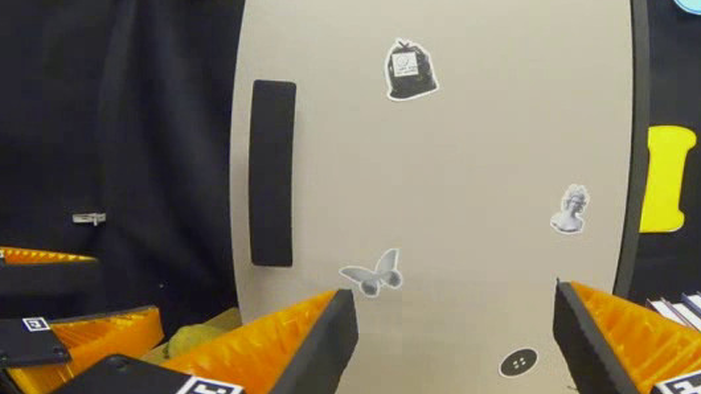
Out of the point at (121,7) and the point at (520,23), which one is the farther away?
point at (121,7)
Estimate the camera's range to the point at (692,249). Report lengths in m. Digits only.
0.725
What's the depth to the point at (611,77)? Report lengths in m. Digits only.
0.279
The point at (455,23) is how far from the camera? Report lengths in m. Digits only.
0.260
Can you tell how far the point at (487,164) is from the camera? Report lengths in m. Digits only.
0.284
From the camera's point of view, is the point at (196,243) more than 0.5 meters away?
yes
